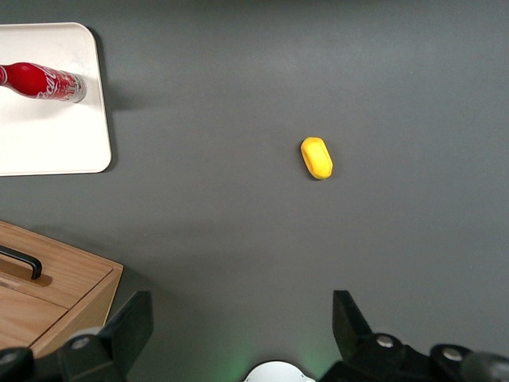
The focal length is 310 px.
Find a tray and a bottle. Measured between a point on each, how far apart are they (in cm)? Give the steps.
Tray: pixel (48, 137), depth: about 58.4 cm
Bottle: pixel (33, 79), depth: about 44.4 cm
Offset in the image plane: about 9.4 cm
Depth offset = 58.4 - 44.4 = 14.0 cm
Straight-line distance = sqrt(offset in the image plane^2 + depth offset^2) = sqrt(9.4^2 + 14.0^2) = 16.9 cm
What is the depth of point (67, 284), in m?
0.526
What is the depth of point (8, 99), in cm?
56.9
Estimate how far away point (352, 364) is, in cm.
8.0
